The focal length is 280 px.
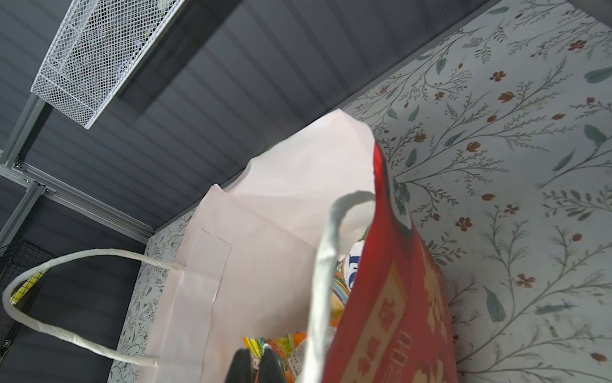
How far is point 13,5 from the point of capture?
427 millimetres

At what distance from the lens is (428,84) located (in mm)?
521

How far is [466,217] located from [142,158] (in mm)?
733

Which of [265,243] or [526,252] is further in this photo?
[526,252]

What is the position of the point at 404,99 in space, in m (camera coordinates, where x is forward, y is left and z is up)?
(0.537, -0.164, 0.148)

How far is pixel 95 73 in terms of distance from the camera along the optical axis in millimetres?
431

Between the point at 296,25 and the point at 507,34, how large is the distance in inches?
12.62

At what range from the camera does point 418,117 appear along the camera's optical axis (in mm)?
499

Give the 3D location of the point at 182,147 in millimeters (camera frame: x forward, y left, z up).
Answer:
(704, 330, 109)

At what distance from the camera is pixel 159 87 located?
581 mm

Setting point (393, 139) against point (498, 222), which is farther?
point (393, 139)

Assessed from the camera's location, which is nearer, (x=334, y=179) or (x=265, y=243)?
(x=334, y=179)

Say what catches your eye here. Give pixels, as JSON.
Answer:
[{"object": "white cord handle", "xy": [321, 289]}]

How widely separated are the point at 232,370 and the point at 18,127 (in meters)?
0.859

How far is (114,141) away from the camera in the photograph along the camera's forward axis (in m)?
0.667

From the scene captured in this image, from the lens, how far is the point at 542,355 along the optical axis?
0.947 feet

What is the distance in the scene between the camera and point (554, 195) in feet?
1.133

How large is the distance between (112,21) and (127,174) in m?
0.470
